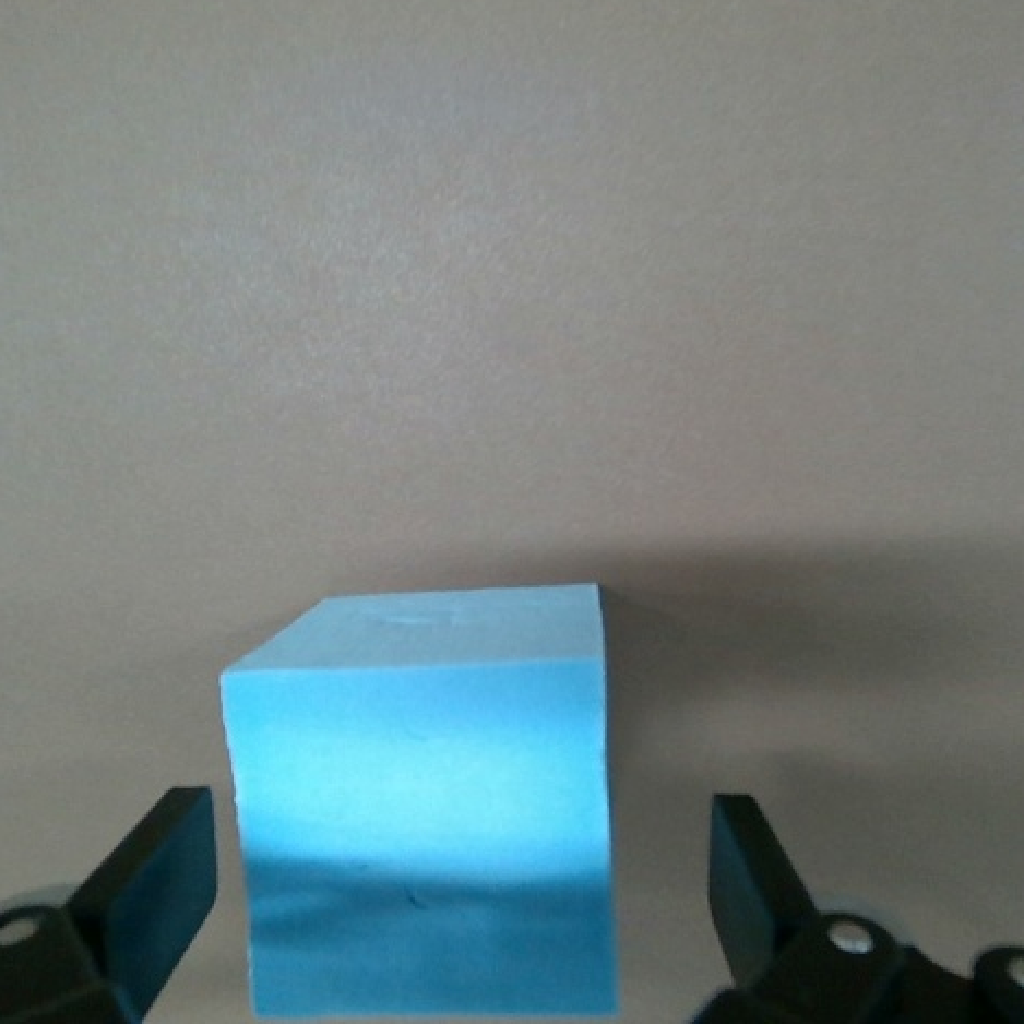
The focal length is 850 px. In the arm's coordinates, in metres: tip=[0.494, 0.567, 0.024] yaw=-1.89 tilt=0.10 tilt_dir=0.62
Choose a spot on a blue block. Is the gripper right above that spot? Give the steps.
Blue block: pixel (420, 734)
Going straight down, the gripper lands at: (469, 810)
Offset right in the picture ≈ -0.002 m
Offset up in the picture ≈ 0.028 m
Picture right, in the arm's axes = (cos(yaw), sin(yaw)) = (cos(-1.89), sin(-1.89)) = (-0.314, -0.949)
Picture up, in the arm's axes = (-sin(yaw), cos(yaw)) = (0.949, -0.314)
Move = offset right × picture right + offset up × picture up = -0.002 × (-0.314, -0.949) + 0.028 × (0.949, -0.314) = (0.027, -0.007) m
Target = tip + move = (0.494, 0.567) + (0.027, -0.007) = (0.521, 0.560) m
Distance to move = √(0.027² + (-0.007)²) = 0.028 m
Lined up (within 0.02 m)? 0.028 ≥ 0.02, so no
